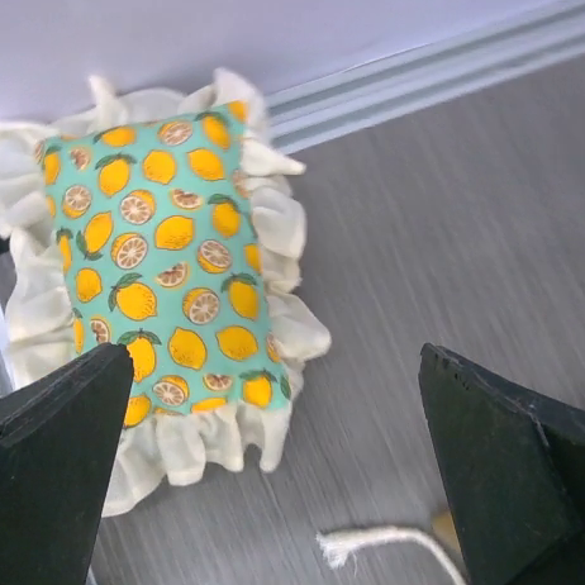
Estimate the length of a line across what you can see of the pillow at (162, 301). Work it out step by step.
True span ≈ 25.0 cm
Edge pixels: (124, 95), (196, 480)
Apparent span = √((196 - 124)² + (480 - 95)²) = 392 px
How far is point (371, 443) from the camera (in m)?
0.33
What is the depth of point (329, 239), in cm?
34.8
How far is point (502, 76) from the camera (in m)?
0.38
